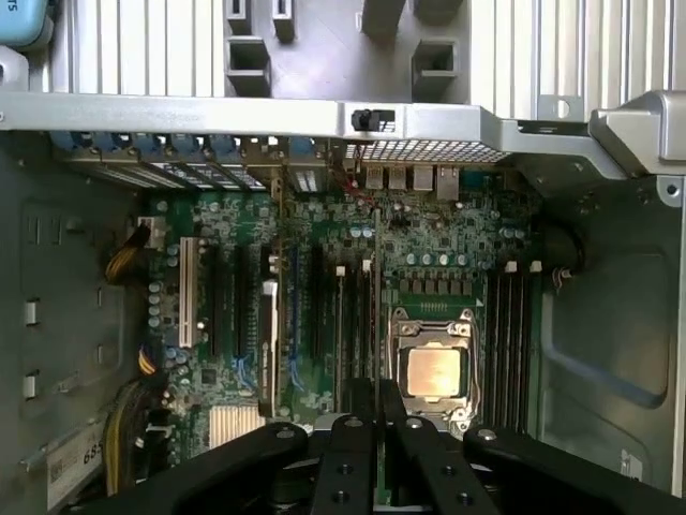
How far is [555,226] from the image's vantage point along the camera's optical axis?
32.3 cm

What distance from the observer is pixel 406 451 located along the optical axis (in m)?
0.10

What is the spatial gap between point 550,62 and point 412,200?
0.18 meters

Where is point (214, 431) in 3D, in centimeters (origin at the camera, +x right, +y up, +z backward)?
(-10.2, -13.6, -33.6)

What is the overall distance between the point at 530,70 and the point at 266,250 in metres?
0.28

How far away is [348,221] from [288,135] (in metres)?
0.16

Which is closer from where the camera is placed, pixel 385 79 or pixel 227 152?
pixel 227 152

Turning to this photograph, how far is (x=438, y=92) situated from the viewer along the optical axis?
350mm

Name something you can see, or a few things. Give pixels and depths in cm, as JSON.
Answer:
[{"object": "CPU socket", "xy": [433, 370], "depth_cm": 34.1}]

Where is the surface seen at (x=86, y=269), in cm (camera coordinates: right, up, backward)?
(-16.2, -0.5, -26.5)

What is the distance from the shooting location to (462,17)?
35.6 centimetres

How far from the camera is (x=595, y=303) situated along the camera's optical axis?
0.933 ft

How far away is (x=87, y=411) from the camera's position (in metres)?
0.27

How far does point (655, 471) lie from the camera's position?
8.88 inches

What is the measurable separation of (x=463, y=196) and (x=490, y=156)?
6.8 centimetres

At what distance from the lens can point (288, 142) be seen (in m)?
0.23

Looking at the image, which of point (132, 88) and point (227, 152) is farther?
point (132, 88)
